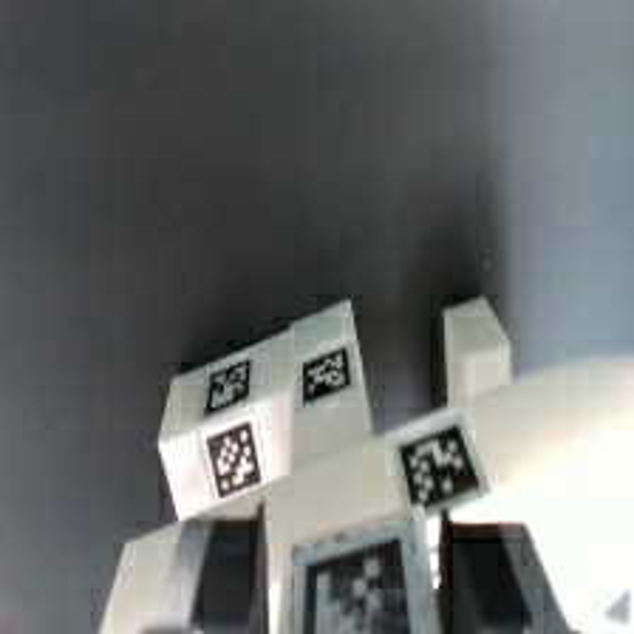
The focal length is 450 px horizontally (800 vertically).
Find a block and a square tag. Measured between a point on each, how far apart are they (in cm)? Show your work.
Block: pixel (332, 397), depth ≈ 17.9 cm
Square tag: pixel (227, 386), depth ≈ 20.8 cm
Gap in the image plane ≈ 4.8 cm
Depth gap = 20.8 - 17.9 = 2.9 cm
Total distance = √(gap in the image plane² + depth gap²) = √(4.8² + 2.9²) = 5.6 cm
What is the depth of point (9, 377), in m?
0.218
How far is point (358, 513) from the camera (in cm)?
13.9
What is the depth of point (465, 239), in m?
0.220
